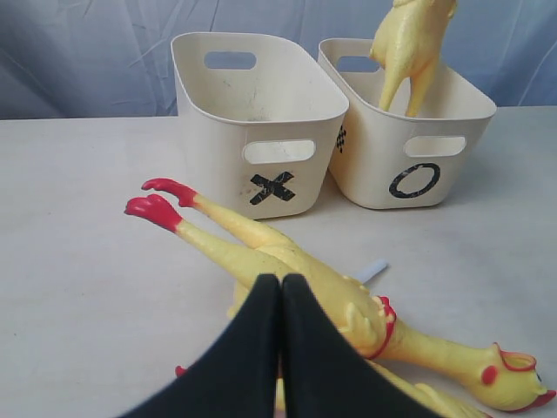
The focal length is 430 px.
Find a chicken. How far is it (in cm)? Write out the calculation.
Location: (406, 43)
Edge pixels: (374, 40), (437, 61)
Span in the image = √((437 - 374)² + (61 - 40)²) = 66 px
Physical span ≈ 8.3 cm
Distance = focal length × physical span / span in the image = 430 × 8.3 / 66 = 54.1 cm
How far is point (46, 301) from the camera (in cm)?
40.0
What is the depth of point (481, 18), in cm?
89.8
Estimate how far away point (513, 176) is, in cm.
68.9
